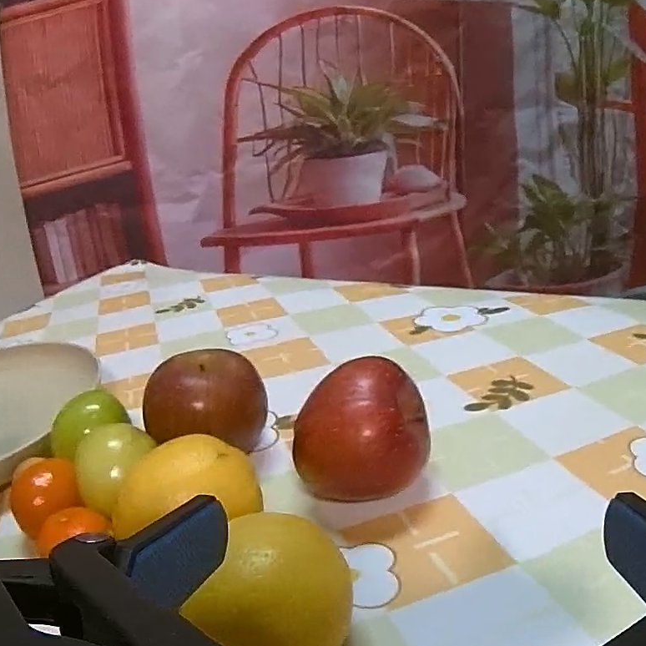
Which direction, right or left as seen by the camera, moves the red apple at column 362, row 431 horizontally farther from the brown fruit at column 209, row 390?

right

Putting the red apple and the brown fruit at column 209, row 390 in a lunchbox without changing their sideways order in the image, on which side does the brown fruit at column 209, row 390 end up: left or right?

left

